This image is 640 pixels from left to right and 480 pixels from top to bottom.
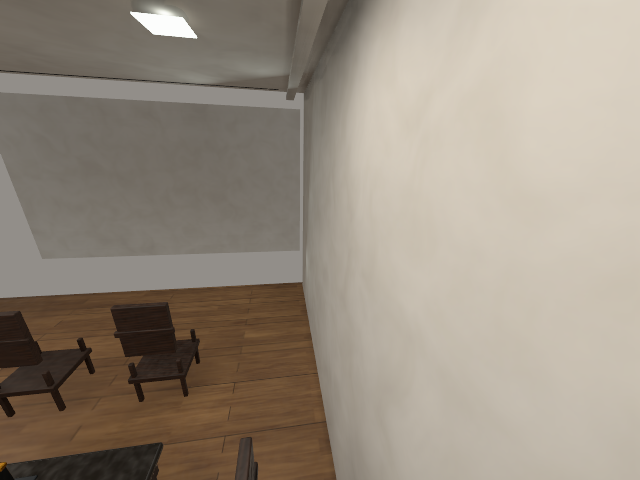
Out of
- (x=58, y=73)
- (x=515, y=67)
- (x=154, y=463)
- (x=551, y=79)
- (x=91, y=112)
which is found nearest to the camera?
(x=551, y=79)

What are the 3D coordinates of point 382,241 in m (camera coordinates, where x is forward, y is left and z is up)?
(0.916, -0.231, -0.006)

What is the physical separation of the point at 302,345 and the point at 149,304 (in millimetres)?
1863

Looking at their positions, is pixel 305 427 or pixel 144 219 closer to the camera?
pixel 305 427

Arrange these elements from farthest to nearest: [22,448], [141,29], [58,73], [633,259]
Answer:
[58,73] → [22,448] → [141,29] → [633,259]

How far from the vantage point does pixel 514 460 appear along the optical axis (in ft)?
1.342

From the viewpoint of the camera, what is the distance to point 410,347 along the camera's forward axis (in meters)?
0.734

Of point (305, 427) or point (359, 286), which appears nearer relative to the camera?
point (359, 286)

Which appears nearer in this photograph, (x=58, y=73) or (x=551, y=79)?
(x=551, y=79)

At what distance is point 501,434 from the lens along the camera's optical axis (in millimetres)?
432

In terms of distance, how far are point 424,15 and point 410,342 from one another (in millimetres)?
874

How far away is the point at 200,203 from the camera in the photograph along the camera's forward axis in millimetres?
5265

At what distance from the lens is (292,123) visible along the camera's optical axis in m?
5.004

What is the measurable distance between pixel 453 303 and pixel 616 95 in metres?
0.405

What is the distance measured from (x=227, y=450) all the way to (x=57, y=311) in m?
3.505

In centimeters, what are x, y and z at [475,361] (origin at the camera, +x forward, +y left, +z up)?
(48.7, -30.5, -23.8)

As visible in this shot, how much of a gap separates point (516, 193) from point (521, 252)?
94 mm

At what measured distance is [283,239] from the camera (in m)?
5.837

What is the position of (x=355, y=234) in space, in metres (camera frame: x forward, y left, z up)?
(1.244, -0.178, 0.028)

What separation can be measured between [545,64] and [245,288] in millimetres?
4444

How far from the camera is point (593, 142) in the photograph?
0.971 feet

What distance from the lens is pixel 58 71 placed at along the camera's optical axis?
275.1cm

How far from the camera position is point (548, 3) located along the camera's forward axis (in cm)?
34.0
